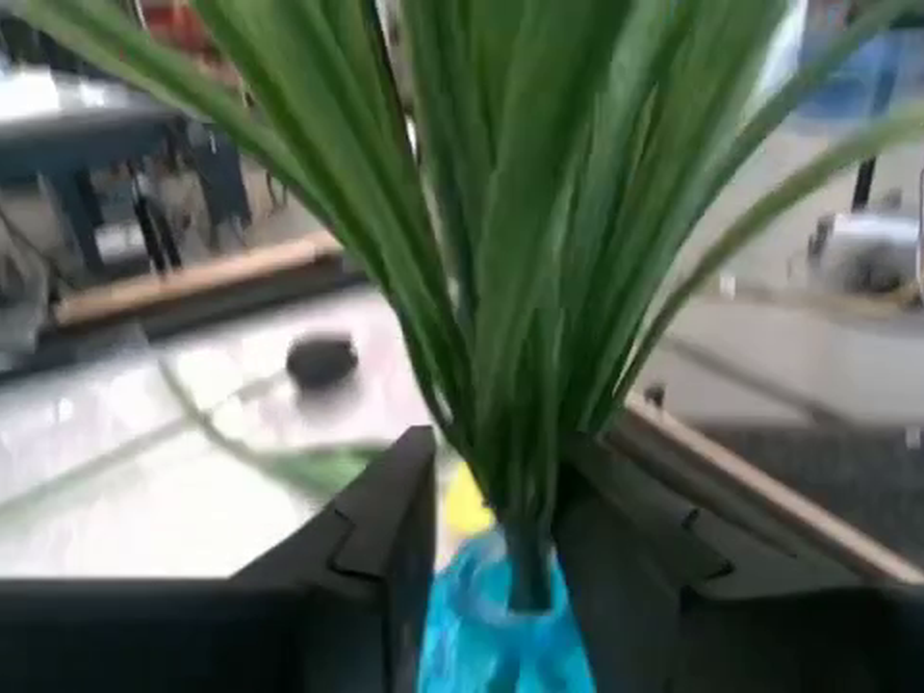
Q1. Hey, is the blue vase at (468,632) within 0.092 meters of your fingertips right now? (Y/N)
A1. Y

